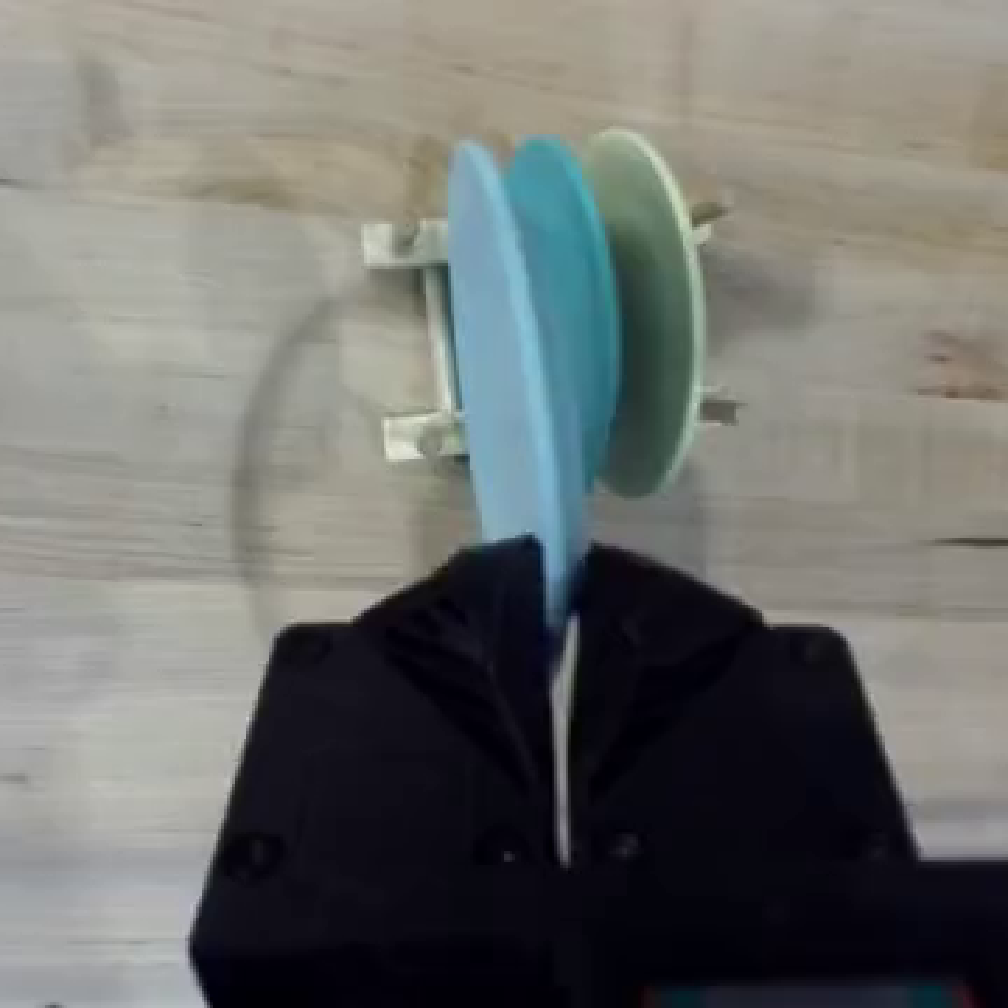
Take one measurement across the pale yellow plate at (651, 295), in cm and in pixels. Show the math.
Real size ≈ 9.9 cm
Opposite edges: (643, 136), (662, 486)
Size in the image = √((662 - 643)² + (486 - 136)²) = 351 px
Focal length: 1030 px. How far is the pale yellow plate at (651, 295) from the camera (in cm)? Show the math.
Depth = focal length × real size / size in the image = 1030 × 9.9 / 351 = 29.1 cm
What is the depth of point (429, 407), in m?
0.378
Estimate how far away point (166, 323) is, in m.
0.361
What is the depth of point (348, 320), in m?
0.371
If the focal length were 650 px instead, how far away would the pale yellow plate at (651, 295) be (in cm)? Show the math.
Depth = focal length × real size / size in the image = 650 × 9.9 / 351 = 18.3 cm
